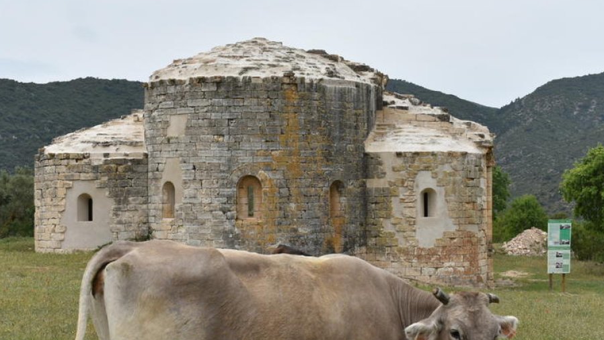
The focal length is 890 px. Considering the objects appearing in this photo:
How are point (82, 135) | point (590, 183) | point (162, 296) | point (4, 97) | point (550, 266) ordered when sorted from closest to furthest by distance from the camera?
point (162, 296) → point (550, 266) → point (82, 135) → point (590, 183) → point (4, 97)

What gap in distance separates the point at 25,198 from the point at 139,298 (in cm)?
3293

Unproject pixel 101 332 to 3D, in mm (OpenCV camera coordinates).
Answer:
(-1429, 1159, 6412)

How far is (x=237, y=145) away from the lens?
20864 millimetres

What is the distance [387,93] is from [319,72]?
4.21 meters

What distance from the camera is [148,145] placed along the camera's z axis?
881 inches

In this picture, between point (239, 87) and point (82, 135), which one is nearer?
point (239, 87)

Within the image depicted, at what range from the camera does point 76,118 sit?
62.9 metres

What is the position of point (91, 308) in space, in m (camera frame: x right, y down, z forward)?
(-1.50, 0.99, 6.41)

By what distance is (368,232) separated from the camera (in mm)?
22307

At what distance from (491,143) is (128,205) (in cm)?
958

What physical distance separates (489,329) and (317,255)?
14.5 meters

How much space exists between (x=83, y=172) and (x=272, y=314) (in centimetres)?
1816

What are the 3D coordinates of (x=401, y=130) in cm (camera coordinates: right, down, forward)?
(259, -101, 2307)

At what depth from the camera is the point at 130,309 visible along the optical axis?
603 centimetres

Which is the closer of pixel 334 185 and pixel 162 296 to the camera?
pixel 162 296

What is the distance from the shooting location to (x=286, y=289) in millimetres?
6482

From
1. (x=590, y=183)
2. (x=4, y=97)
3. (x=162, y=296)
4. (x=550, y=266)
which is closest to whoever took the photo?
(x=162, y=296)

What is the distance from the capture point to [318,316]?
6447mm

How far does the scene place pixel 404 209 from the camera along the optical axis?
22.0 metres

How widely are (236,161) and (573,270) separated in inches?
518

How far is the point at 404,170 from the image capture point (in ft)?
72.3

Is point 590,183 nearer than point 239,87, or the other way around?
point 239,87
